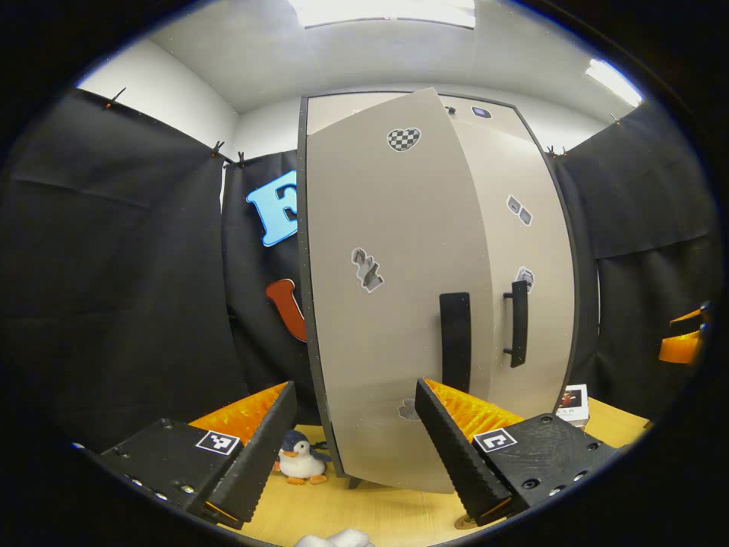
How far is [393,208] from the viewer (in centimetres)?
31.5

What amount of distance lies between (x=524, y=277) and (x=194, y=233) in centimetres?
97.8

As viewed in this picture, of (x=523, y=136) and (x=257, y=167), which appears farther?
(x=257, y=167)

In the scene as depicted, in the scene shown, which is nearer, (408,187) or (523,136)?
(408,187)

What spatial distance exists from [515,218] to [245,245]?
3.197 ft

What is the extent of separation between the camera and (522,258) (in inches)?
12.14

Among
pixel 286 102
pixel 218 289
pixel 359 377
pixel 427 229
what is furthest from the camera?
pixel 286 102

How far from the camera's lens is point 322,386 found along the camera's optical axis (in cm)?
36.7

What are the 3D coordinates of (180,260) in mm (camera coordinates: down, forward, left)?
(-55, 665, 629)

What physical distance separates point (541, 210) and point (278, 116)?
1.58 m

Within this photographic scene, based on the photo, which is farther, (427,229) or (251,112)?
(251,112)

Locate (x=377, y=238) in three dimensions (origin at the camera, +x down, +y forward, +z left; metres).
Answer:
(-0.052, 0.325, -0.018)

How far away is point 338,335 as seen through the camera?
13.84 inches

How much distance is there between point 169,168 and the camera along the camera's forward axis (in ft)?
1.84

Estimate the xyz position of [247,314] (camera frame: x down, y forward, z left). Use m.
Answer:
(0.196, 0.957, 0.500)

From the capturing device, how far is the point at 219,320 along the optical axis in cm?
84.8

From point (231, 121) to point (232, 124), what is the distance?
3.1 centimetres

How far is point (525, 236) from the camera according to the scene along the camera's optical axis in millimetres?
312

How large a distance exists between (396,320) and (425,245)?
11.8 centimetres

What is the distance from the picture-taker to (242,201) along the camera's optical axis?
3.116 feet

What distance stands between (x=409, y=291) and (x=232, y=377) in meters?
0.96

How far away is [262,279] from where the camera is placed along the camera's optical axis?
0.96 meters

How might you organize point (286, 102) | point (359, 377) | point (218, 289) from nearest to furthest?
point (359, 377)
point (218, 289)
point (286, 102)
